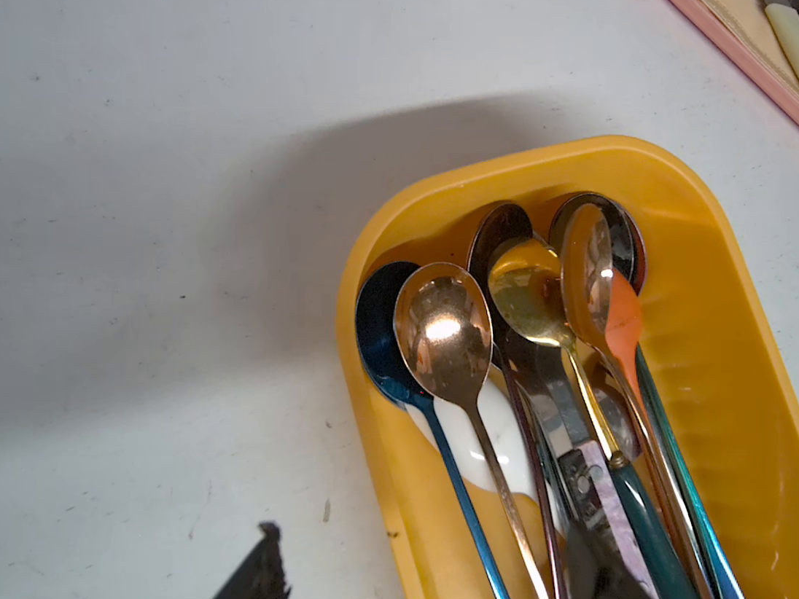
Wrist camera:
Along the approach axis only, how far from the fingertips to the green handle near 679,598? 6.5 cm
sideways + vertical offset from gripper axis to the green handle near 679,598 right by 10.7 cm / down by 11.8 cm
